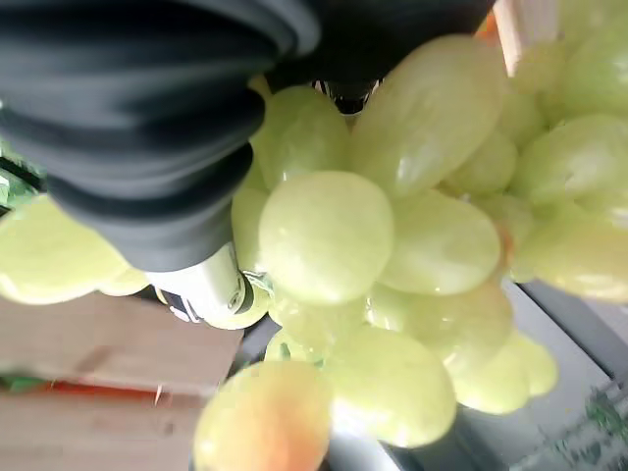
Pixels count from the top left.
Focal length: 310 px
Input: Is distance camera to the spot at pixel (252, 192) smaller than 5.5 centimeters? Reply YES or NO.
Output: NO
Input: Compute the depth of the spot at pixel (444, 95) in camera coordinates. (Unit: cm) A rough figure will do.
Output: approx. 8 centimeters
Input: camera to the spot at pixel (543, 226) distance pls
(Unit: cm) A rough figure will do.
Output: approx. 12 centimeters
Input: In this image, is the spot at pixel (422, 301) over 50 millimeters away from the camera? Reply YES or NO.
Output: YES
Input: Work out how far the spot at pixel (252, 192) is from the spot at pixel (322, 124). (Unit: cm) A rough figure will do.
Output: approx. 4 centimeters
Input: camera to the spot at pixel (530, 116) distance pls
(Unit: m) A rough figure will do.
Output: approx. 0.12 meters
